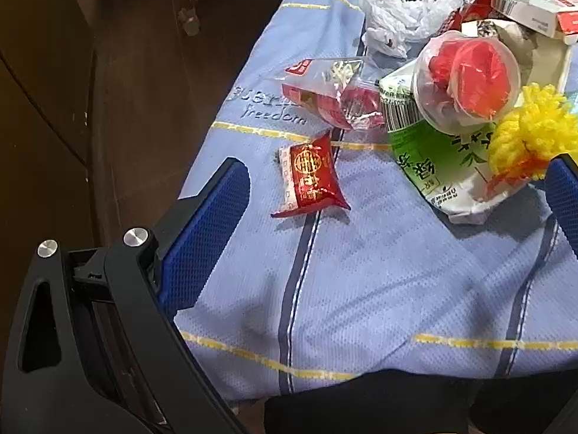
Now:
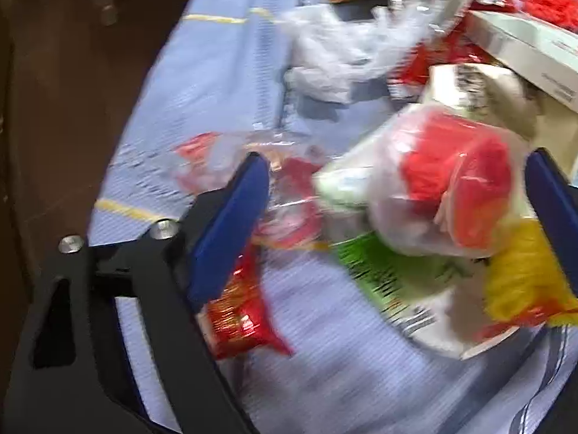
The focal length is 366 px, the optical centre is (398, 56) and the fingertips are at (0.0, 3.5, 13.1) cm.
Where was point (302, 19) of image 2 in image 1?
out of view
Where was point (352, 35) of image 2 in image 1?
[408, 8]
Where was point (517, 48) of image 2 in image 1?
[518, 6]
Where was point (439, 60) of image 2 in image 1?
[468, 20]
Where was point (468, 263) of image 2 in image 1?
[481, 152]
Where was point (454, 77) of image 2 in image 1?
[477, 29]
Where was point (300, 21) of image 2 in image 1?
out of view
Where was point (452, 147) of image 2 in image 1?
[456, 48]
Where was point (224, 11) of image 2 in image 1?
[312, 0]
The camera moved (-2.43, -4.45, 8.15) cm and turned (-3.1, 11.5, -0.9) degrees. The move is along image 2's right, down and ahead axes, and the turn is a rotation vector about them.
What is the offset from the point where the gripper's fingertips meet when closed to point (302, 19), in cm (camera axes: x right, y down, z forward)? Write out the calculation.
In image 1: out of view, so can't triangulate
Estimated depth ≈ 21.8 cm
Right of the camera ≈ -5.9 cm
Down from the camera ≈ -2.3 cm
Offset = (right, down, depth) - fingertips = (-5.9, -2.3, 21.8) - (0.0, 3.5, 13.1) = (-5.9, -5.8, 8.7) cm
Is that point where the fingertips would close? no
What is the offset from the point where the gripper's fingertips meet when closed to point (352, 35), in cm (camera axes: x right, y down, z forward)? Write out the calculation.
In image 1: (408, 8)
Lens distortion: small
Corrected for the turn = (408, 8) rotated by (3.1, -11.5, 0.9) degrees = (335, -14)
Shift in y = -14 - 35 = -49 px
Pixels from centre = -14 - 56 = -70 px
Depth = (focal length · move down - pixels from centre · move ahead) / shift = (366 · (-4.45) - (-70) · 8.15) / (-49) = (-1628.7 - (-570.5)) / (-49) = -1058.2 / (-49) = 21.6 cm
Right of the camera = (x - centre x) · depth / focal length = (352 - 398) · 21.6 / 366 = -2.7 cm
Down from the camera = (y - centre y) · depth / focal length = (35 - 56) · 21.6 / 366 = -1.2 cm
Offset = (right, down, depth) - fingertips = (-2.7, -1.2, 21.6) - (0.0, 3.5, 13.1) = (-2.7, -4.7, 8.5) cm
Is that point where the fingertips would close? no
